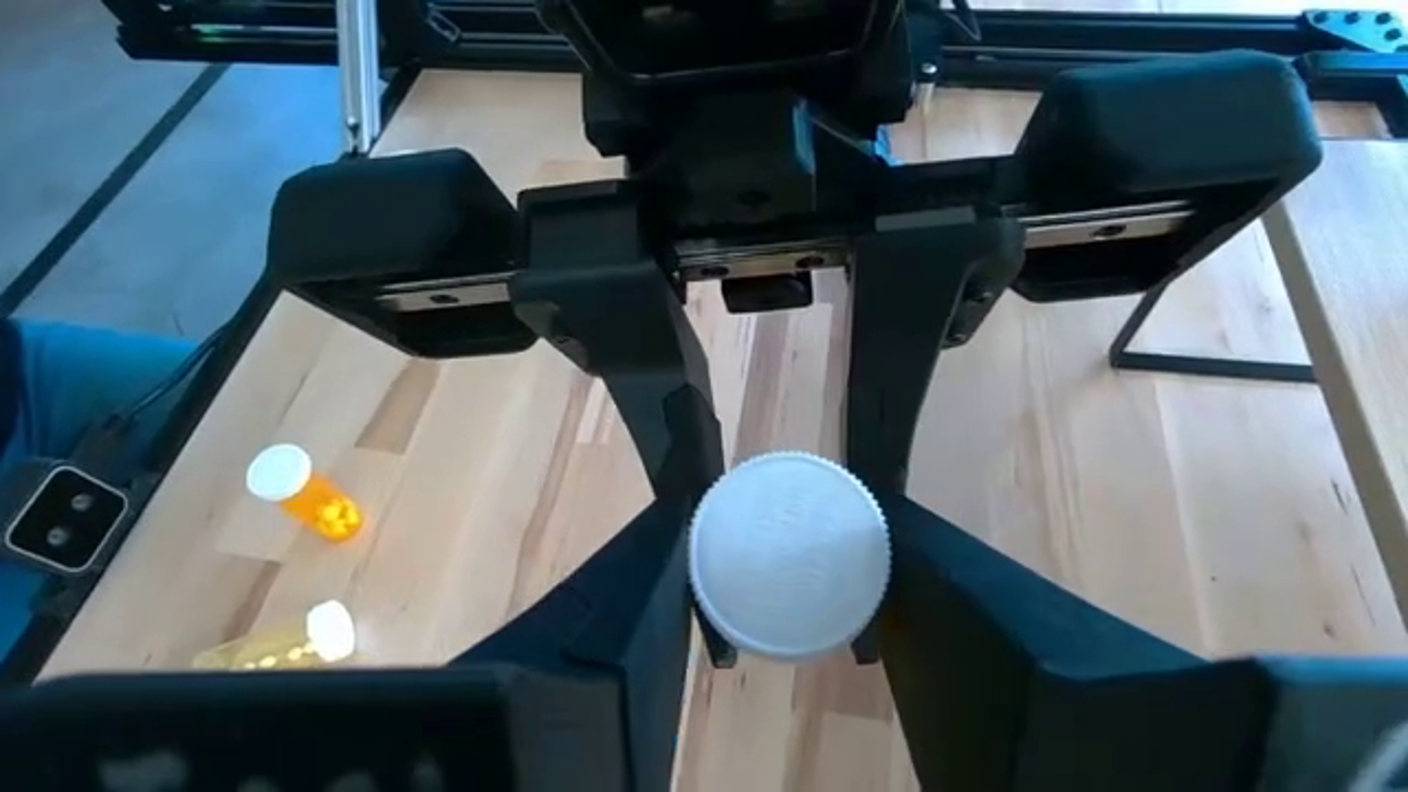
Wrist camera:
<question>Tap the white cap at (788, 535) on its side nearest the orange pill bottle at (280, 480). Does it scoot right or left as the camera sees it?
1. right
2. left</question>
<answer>1</answer>
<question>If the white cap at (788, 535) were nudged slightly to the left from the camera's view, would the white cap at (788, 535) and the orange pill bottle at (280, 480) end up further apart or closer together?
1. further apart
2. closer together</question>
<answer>2</answer>
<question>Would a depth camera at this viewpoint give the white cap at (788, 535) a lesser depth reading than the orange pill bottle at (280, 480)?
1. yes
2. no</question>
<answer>1</answer>
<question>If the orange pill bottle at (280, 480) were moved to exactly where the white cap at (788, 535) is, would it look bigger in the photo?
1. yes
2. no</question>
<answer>1</answer>
